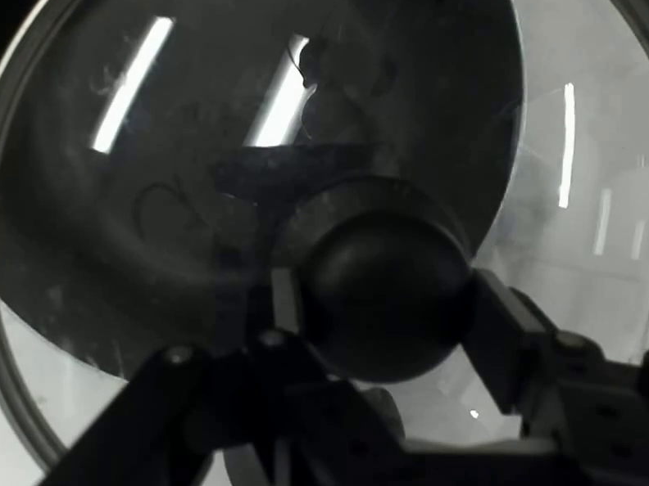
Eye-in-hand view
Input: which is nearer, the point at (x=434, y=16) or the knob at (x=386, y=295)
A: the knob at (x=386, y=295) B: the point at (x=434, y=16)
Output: A
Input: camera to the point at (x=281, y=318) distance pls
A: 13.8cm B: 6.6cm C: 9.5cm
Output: A
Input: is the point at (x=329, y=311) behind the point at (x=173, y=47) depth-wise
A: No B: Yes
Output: A
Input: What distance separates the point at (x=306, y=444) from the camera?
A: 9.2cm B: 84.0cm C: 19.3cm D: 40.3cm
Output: A
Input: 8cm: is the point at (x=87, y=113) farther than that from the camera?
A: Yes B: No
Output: A
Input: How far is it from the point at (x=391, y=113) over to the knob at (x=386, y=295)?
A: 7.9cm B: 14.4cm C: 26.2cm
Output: A
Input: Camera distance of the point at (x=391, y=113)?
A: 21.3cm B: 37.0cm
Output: A
